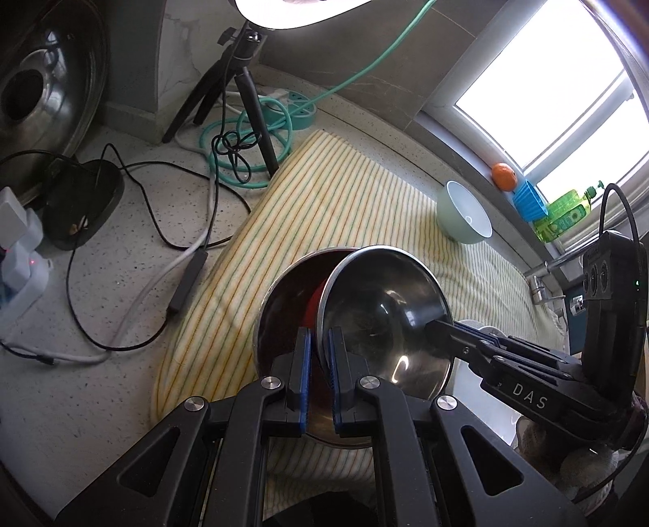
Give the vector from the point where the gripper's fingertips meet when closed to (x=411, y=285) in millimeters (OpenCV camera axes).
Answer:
(68, -23, 45)

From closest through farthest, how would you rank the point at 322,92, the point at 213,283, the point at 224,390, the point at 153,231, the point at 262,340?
the point at 262,340, the point at 224,390, the point at 213,283, the point at 153,231, the point at 322,92

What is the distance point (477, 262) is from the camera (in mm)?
381

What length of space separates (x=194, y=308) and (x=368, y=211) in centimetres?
23.7

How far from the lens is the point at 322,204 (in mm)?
293

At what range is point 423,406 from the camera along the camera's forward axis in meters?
0.071

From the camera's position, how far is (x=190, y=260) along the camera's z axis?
9.10 inches

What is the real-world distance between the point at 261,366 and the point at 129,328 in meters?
0.156

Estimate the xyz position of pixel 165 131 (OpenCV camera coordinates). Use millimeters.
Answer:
(-226, -203, 272)

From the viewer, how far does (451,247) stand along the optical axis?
363 millimetres

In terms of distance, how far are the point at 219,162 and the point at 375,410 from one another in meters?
0.321

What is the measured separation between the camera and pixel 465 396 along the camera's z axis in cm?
23.5

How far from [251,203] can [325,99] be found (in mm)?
325

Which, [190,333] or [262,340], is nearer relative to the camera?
[262,340]

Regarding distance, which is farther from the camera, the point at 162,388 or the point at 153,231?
the point at 153,231

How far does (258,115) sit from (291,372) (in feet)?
0.883

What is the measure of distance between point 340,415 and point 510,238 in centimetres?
71.5

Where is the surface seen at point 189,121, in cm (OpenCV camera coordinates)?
(-21.0, -23.8, 30.8)

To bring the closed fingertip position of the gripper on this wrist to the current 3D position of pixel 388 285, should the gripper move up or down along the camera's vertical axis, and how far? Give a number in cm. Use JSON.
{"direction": "up", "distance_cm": 2.3}

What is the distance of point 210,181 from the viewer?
279 millimetres

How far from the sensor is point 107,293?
187 mm

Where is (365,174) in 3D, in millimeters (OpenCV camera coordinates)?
(69, -145, 356)

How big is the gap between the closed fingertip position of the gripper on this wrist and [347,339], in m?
0.044

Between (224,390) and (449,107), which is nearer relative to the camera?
(224,390)

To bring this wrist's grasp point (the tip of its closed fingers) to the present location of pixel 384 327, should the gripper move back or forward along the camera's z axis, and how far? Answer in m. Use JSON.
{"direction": "forward", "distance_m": 0.050}

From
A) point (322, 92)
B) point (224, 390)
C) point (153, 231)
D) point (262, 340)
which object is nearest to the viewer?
point (262, 340)

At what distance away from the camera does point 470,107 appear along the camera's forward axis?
1.477 feet
